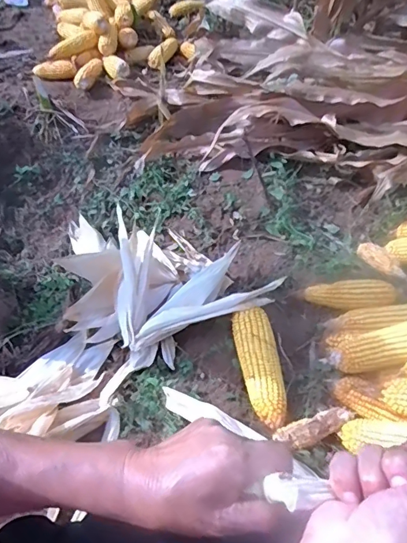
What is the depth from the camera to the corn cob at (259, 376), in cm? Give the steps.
Opposite edges: (246, 309), (277, 429)
Real size across the view ~ 20.1 cm
Size in the image = sqrt((277 - 246)**2 + (429 - 309)**2) = 124 px
Focal length ~ 450 px
Depth = focal length * real size / size in the image = 450 * 20.1 / 124 = 72.9 cm
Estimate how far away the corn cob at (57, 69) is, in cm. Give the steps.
Opposite edges: (32, 71), (76, 68)
Real size across the view ~ 14.8 cm
Size in the image = sqrt((76 - 32)**2 + (71 - 68)**2) = 44 px
Depth = focal length * real size / size in the image = 450 * 14.8 / 44 = 151.4 cm
